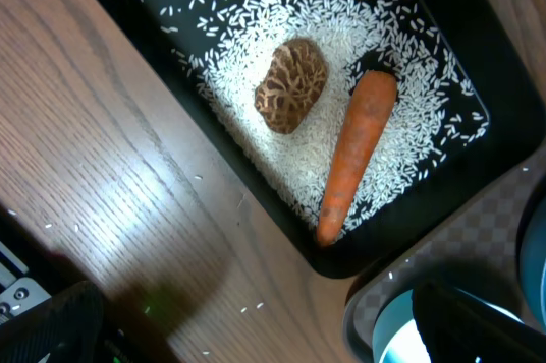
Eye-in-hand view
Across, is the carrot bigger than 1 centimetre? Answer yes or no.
yes
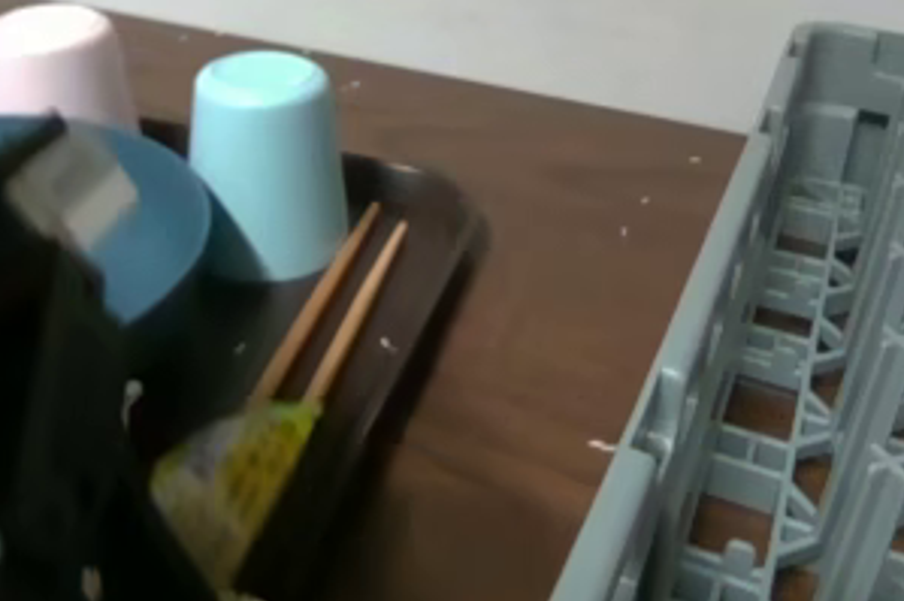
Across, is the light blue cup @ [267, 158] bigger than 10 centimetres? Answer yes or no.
no
